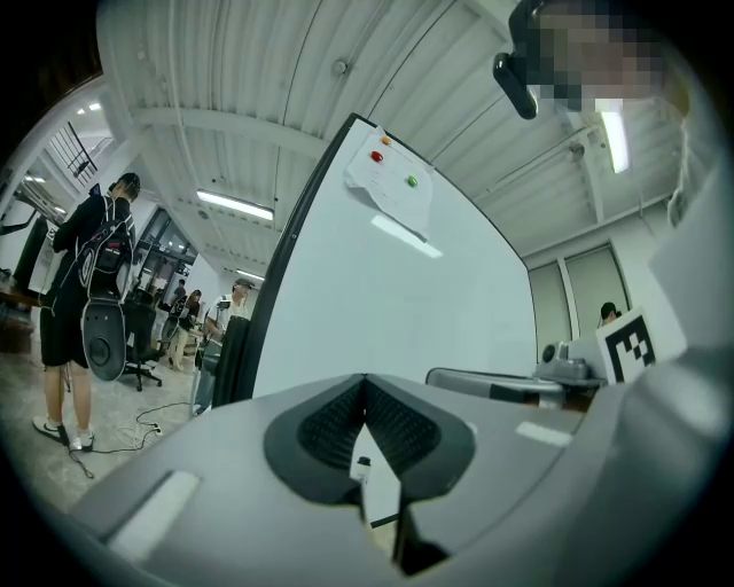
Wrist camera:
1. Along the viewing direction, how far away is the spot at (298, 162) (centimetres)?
152.5 cm
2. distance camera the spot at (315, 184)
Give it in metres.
0.237 m
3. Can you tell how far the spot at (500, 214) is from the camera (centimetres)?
170.3 cm
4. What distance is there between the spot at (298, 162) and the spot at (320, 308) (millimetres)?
2056 mm
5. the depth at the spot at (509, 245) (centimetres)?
68.4 cm
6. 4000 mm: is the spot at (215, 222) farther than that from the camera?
no
